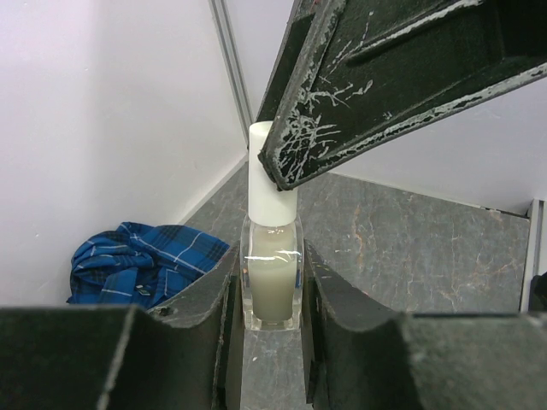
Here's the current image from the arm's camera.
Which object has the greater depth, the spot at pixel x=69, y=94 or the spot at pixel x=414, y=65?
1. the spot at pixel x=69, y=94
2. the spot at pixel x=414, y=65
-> 1. the spot at pixel x=69, y=94
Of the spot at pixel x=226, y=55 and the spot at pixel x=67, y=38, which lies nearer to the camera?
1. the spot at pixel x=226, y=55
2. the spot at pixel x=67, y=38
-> 2. the spot at pixel x=67, y=38
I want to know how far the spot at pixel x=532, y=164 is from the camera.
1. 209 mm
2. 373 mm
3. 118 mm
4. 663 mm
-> 4. 663 mm
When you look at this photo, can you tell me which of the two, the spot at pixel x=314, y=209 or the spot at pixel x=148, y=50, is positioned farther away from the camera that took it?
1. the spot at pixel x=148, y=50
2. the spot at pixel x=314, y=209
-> 2. the spot at pixel x=314, y=209
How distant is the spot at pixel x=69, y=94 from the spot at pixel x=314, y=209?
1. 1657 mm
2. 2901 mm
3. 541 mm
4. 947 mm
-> 3. 541 mm
